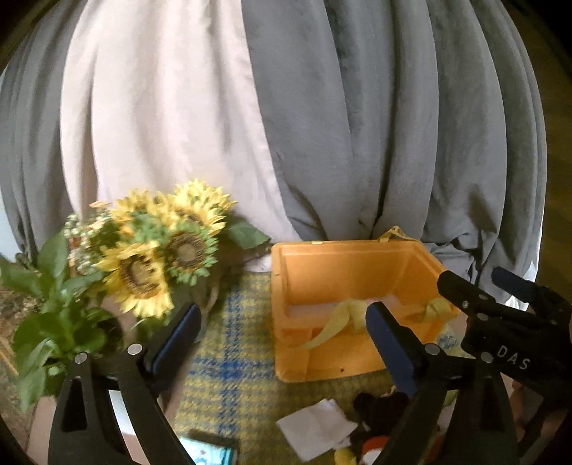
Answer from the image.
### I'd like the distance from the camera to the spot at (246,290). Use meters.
About 0.445 meters

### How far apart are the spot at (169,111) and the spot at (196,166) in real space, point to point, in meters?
About 0.124 meters

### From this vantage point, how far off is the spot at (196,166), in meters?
About 0.361 meters

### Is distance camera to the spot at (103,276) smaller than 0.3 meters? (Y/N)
Y

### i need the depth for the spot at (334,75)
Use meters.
About 0.265 meters

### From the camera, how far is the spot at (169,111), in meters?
About 0.309 meters

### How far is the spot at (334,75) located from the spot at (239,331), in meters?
About 0.469 meters

